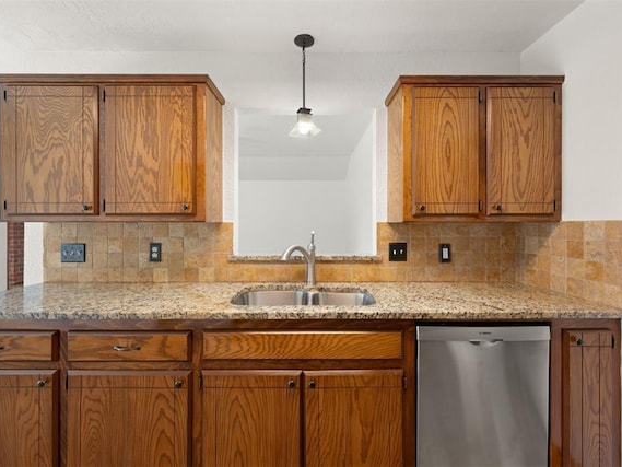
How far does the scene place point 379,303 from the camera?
170cm

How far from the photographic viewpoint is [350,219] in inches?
189

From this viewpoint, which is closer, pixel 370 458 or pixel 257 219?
pixel 370 458

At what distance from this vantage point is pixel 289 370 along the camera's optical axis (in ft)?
5.10

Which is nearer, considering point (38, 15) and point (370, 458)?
point (370, 458)

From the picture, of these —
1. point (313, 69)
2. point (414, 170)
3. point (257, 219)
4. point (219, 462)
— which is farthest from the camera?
point (257, 219)

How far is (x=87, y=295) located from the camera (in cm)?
187

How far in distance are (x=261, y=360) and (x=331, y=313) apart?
13.9 inches

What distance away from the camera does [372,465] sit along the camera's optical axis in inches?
60.9

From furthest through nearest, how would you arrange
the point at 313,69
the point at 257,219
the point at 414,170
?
the point at 257,219 → the point at 313,69 → the point at 414,170

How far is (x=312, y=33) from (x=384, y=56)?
19.9 inches

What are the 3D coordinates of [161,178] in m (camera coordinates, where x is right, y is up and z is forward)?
(-0.76, 0.28, 1.91)

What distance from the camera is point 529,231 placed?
2174 mm

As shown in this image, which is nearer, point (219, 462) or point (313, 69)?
point (219, 462)

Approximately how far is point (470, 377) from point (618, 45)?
1523mm

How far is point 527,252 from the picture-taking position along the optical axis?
7.17ft

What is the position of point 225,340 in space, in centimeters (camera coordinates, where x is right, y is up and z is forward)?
(-35, -44, 155)

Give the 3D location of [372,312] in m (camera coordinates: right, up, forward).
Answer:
(0.25, -0.32, 1.54)

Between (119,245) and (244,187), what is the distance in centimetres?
313

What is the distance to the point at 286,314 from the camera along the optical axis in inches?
60.6

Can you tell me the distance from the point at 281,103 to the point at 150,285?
136 centimetres

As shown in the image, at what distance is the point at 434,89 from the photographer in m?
1.90

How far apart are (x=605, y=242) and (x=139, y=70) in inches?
104
